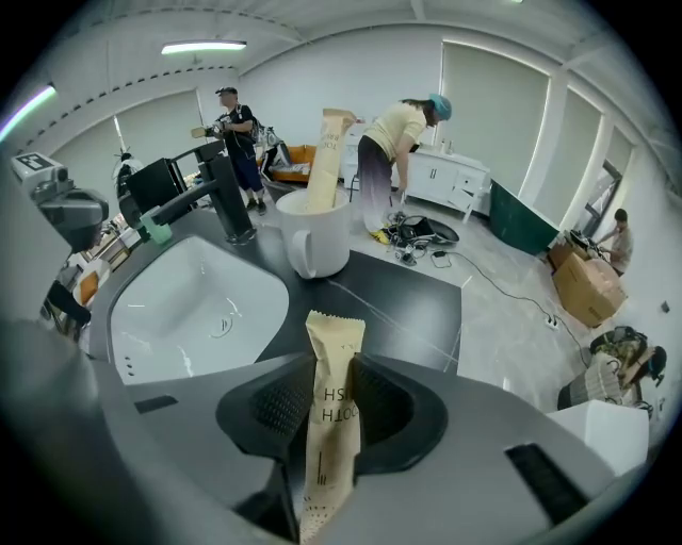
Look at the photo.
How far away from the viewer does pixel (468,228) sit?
~175.3 cm.
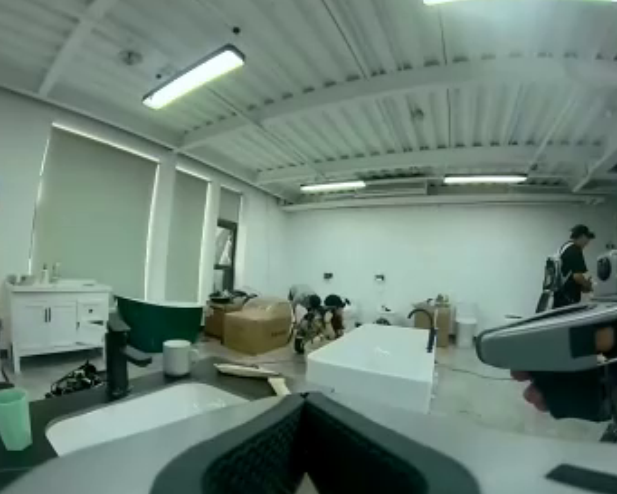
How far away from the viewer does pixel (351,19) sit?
~166.9 cm.
